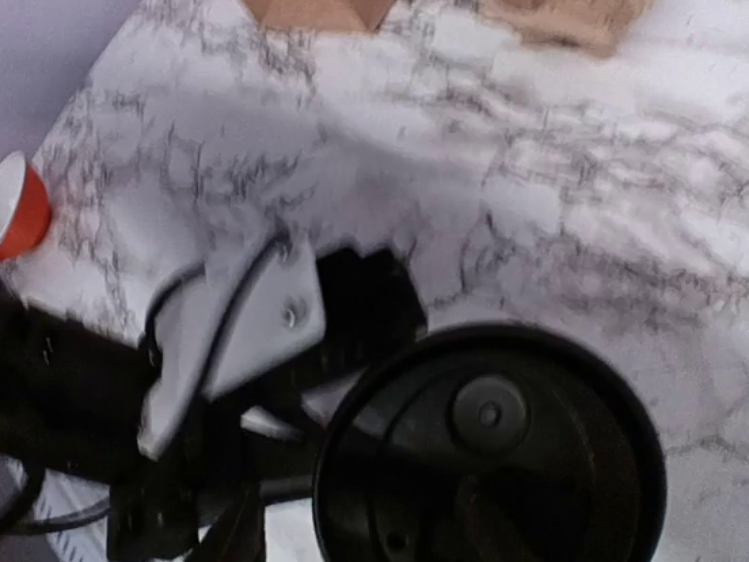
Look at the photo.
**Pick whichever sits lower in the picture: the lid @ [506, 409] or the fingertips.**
The fingertips

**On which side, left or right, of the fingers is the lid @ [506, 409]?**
Right

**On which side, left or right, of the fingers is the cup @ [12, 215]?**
Left

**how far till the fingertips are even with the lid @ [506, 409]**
Approximately 3.2 centimetres

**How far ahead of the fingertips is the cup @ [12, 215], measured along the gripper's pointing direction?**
Approximately 27.4 centimetres

